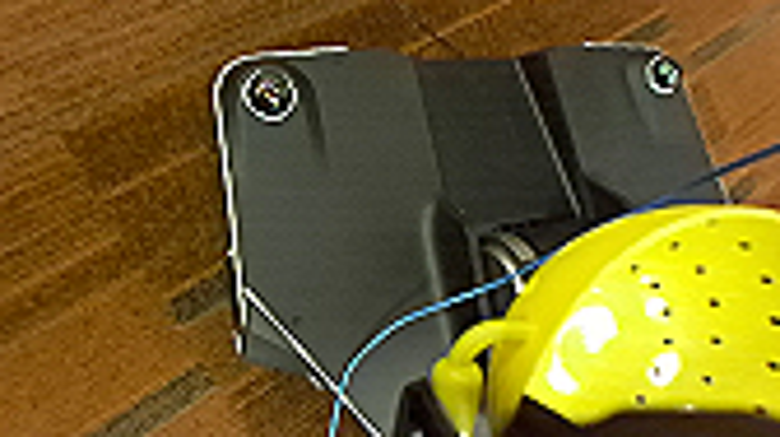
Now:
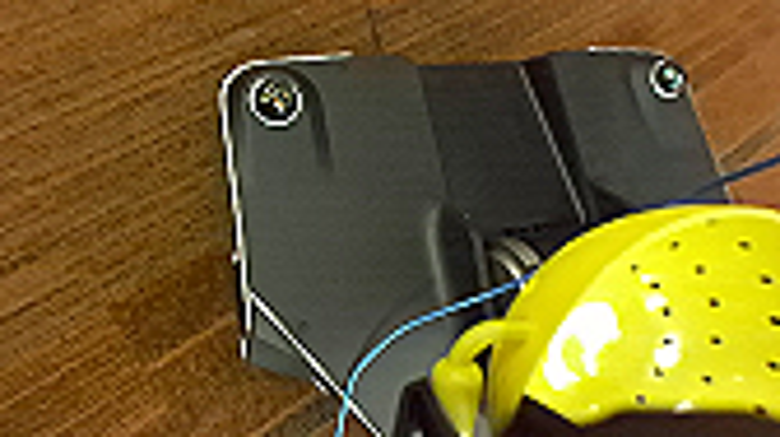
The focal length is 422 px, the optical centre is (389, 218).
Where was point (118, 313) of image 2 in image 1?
[71, 143]
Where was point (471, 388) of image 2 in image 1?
moved
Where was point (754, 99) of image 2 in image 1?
[719, 0]
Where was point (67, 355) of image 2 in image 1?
[19, 179]
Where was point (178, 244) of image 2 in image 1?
[133, 81]
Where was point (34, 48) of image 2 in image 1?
out of view
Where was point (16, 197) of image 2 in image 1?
out of view
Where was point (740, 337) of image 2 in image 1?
moved
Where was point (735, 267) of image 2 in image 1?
moved
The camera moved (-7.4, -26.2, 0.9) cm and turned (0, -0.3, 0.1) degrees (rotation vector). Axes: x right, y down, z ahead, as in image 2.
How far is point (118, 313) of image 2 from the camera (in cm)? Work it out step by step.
Match in image 1: (71, 143)
Lens distortion: small
Without the rotation = (71, 143) rotated by (0, 0.3, -0.1) degrees = (74, 144)
Disparity in y = 144 − 313 = -169 px
Pixels from centre = 144 − 218 = -74 px
Depth = (focal length × move down − pixels from centre × move ahead) ÷ disparity = (422 × (-26.2) − (-74) × 0.9) ÷ (-169) = (-11056.4 − (-66.6)) ÷ (-169) = -10989.8 ÷ (-169) = 65.0 cm
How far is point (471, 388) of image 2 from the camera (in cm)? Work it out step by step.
Match in image 1: it moved, so can't triangulate
Estimated depth ≈ 13.3 cm
